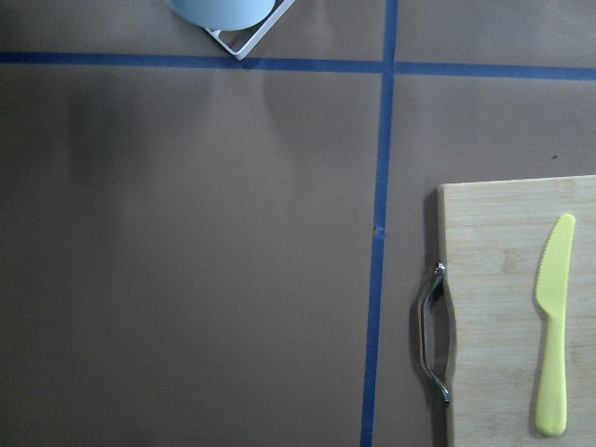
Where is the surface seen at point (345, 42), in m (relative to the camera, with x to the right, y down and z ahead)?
(0.038, -0.151, 0.355)

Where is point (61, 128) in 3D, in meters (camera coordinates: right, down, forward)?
(-0.203, -0.084, 0.372)

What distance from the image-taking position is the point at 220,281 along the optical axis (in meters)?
0.368

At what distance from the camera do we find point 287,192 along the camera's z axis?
362 mm

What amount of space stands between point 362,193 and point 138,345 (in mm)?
232

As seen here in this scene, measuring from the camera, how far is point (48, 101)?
37.2cm

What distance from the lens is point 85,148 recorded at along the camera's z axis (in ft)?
1.217

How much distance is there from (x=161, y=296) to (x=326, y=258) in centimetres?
14.5

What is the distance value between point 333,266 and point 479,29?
0.225 m

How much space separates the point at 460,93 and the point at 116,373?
0.373 metres

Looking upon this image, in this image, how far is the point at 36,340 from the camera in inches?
14.86

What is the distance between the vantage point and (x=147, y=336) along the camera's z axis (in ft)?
1.222

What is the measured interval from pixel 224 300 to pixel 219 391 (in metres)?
0.079

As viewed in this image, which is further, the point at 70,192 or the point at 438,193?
the point at 70,192

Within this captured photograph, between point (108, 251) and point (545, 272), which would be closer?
point (545, 272)

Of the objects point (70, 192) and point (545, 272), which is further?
point (70, 192)

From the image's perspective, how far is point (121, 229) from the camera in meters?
0.371

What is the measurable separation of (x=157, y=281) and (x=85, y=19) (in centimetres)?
23.3

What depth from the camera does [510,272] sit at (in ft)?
1.115

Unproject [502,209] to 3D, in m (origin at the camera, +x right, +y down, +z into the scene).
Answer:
(0.159, -0.013, 0.338)

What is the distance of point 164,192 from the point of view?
1.208 feet
